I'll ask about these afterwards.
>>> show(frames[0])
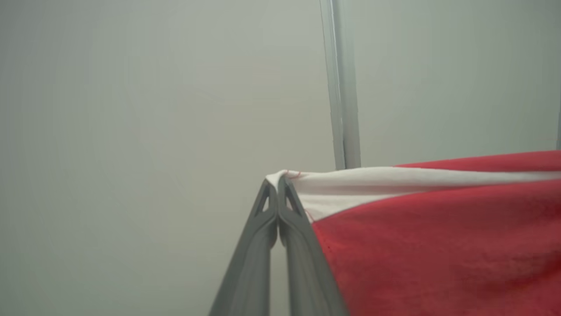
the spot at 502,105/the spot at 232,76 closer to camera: the spot at 232,76
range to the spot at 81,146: 35.3 cm
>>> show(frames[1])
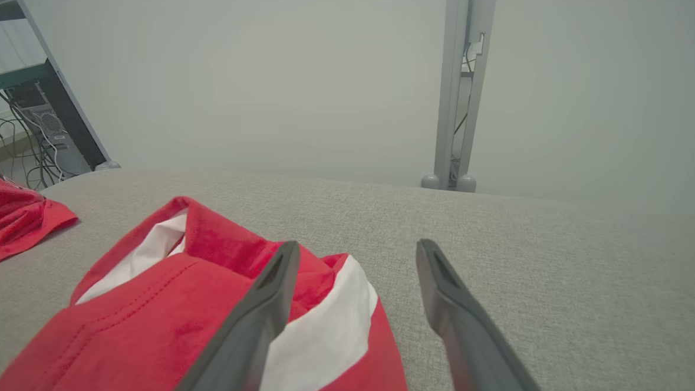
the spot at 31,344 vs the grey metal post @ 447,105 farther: the grey metal post @ 447,105
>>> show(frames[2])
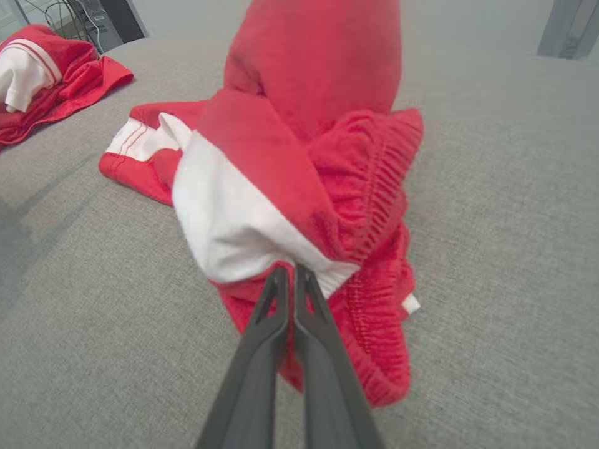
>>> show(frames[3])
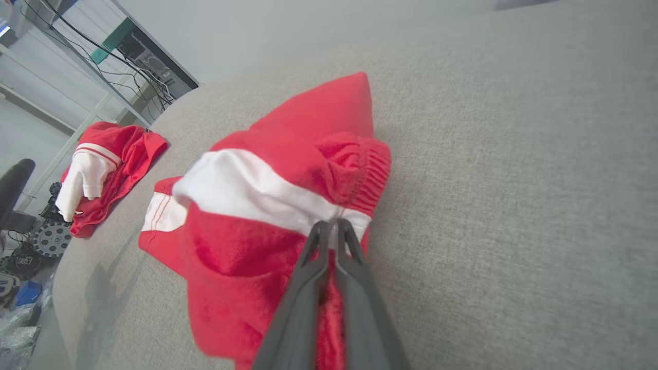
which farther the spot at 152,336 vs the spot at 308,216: the spot at 152,336
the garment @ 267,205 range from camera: 9.6 cm
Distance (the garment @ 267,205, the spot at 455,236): 9.0 cm
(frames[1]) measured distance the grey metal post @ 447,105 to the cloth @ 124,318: 57.2 cm
